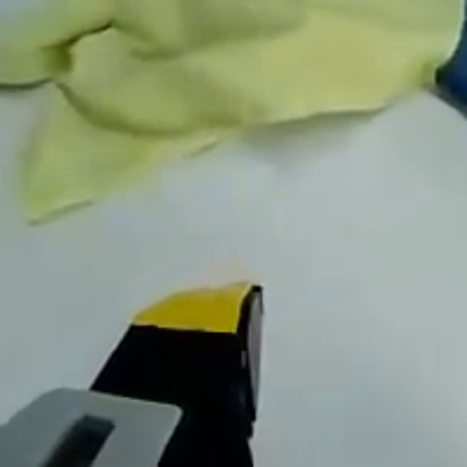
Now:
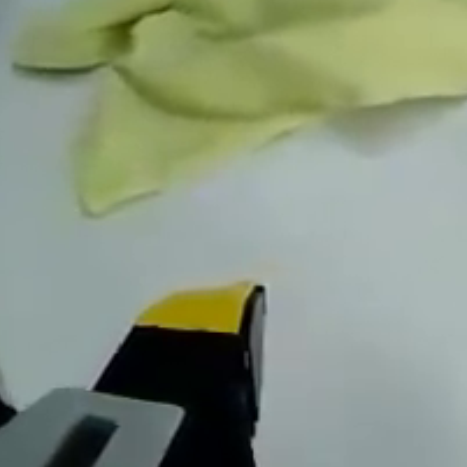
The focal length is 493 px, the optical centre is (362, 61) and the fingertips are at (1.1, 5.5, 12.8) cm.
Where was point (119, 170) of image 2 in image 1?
[55, 182]
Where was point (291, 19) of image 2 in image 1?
[215, 39]
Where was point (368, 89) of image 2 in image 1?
[279, 105]
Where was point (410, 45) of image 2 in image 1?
[327, 61]
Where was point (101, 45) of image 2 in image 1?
[45, 63]
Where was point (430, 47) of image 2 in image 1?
[348, 63]
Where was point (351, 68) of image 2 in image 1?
[265, 86]
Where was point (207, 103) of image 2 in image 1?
[135, 119]
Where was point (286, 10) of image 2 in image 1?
[212, 30]
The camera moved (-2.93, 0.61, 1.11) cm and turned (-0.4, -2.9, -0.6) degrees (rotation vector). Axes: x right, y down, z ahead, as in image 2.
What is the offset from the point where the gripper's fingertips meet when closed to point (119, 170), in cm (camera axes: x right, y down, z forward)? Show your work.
Match in image 1: (55, 182)
Lens distortion: too large to triangulate
Depth: about 19.8 cm
Right of the camera: about -10.9 cm
Down from the camera: about 4.9 cm
Offset = (right, down, depth) - fingertips = (-10.9, 4.9, 19.8) - (1.1, 5.5, 12.8) = (-12.0, -0.6, 7.0) cm
Would closing now pinch that exact spot? no
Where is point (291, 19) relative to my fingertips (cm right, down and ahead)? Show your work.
Match in image 1: (215, 39)
Lens distortion: too large to triangulate
Depth: about 24.1 cm
Right of the camera = (x - centre x) * depth / focal length = (291 - 362) * 24.1 / 493 = -3.5 cm
Down from the camera = (y - centre y) * depth / focal length = (19 - 61) * 24.1 / 493 = -2.1 cm
Offset = (right, down, depth) - fingertips = (-3.5, -2.1, 24.1) - (1.1, 5.5, 12.8) = (-4.6, -7.6, 11.3) cm
Would closing now pinch that exact spot? no
